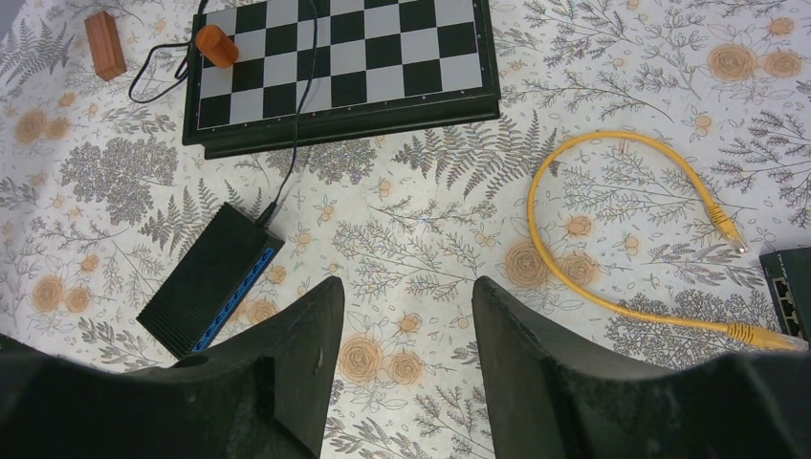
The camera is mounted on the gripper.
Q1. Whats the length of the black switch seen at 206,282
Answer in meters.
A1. About 0.137 meters, I think.

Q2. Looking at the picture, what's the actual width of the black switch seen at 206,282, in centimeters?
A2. Around 7.0 centimeters across.

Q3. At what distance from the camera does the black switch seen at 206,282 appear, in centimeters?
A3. The depth is 38.5 centimeters.

